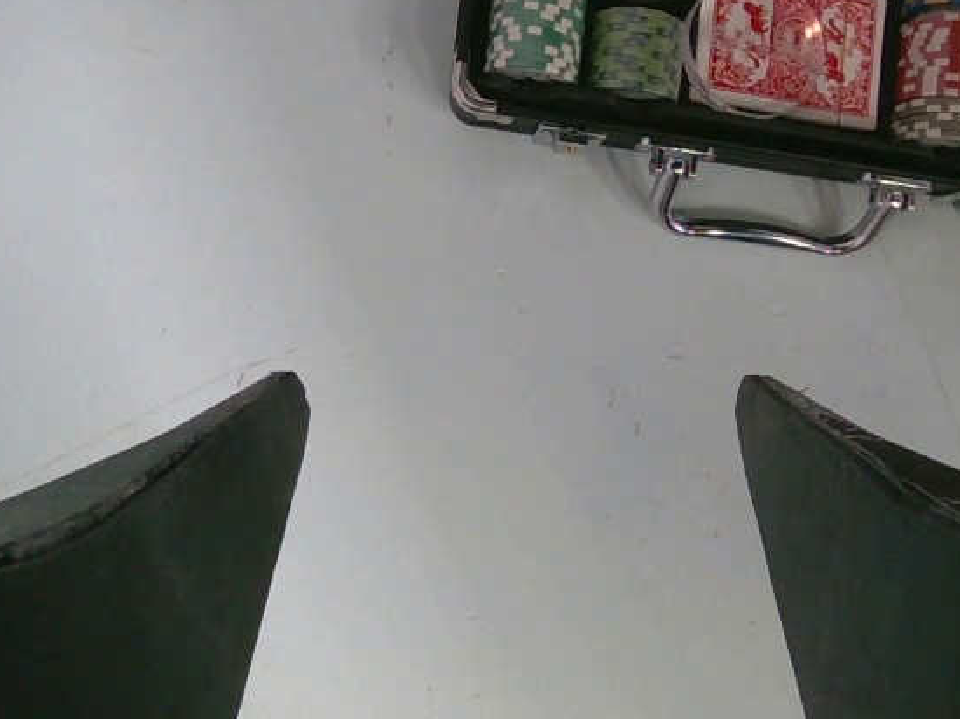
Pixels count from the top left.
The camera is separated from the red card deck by 0.329 metres.
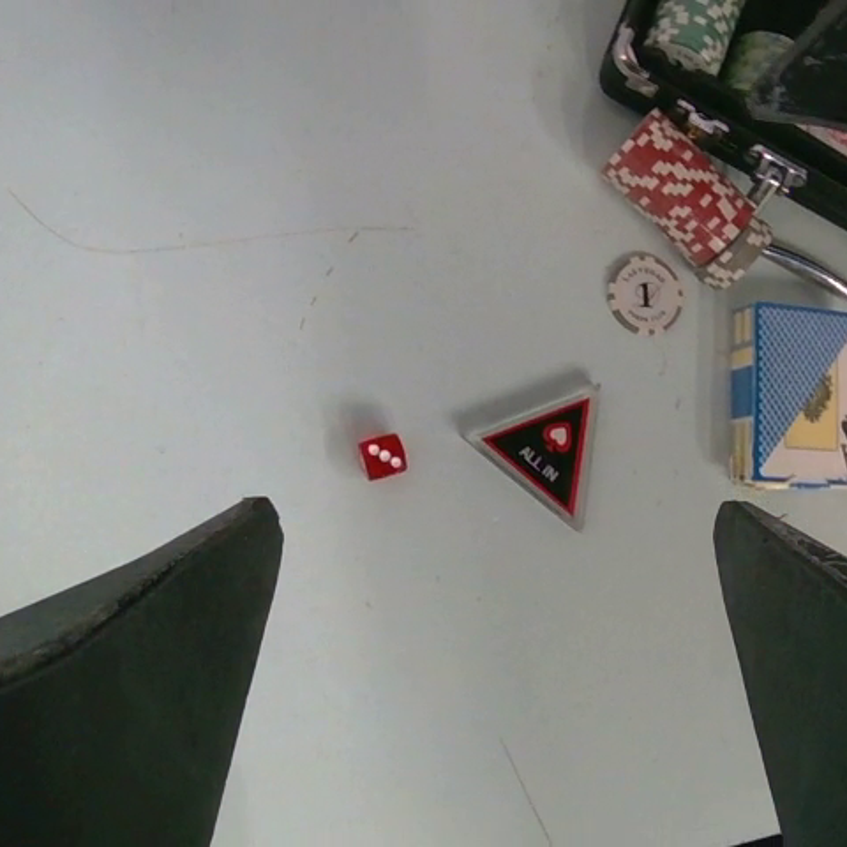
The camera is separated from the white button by 0.379 metres.
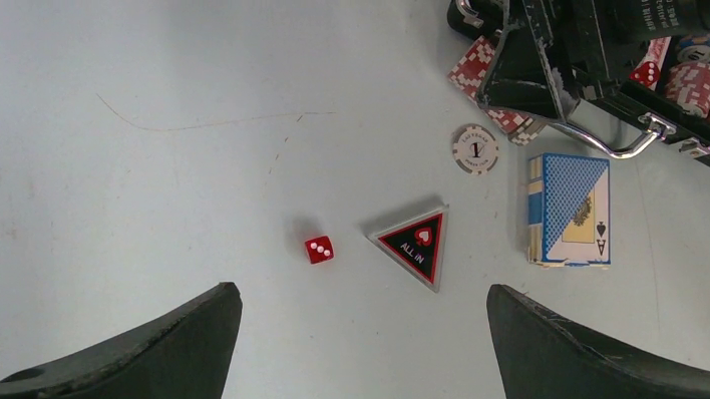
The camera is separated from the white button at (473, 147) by 0.355 metres.
